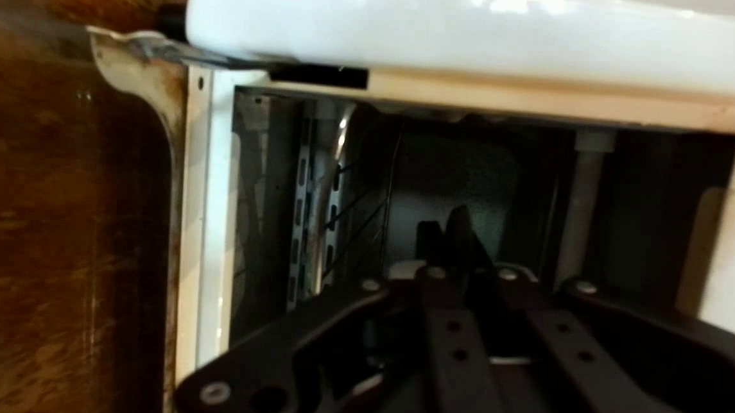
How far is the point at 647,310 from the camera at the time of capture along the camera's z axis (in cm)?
11.1

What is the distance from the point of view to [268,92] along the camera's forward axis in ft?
0.591

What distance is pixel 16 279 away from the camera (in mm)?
121

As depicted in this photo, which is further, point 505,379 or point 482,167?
point 482,167

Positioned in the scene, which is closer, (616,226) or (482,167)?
(616,226)

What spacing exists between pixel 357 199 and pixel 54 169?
0.187m

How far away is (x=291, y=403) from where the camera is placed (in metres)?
0.086

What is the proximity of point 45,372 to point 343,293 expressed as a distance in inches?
3.68

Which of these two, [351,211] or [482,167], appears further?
[482,167]

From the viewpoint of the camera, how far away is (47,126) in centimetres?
12.4

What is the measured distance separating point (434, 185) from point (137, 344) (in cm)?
24.6

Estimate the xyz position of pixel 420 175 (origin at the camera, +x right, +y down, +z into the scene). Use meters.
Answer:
(0.041, -0.024, 0.366)

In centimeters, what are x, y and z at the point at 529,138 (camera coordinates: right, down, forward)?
(11.5, -4.8, 33.7)

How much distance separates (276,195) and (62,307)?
115 mm

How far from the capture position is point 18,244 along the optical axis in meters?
0.120

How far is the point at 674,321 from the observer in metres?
0.108

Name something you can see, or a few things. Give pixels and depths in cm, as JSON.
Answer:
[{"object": "slotted strip", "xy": [298, 229], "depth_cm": 25.4}, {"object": "bent shiny rod", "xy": [324, 186], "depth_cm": 24.0}, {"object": "pale straight tube", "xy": [579, 206], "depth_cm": 23.4}, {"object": "curved metal bracket", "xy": [135, 78], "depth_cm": 11.3}]

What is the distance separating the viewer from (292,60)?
14.0 cm
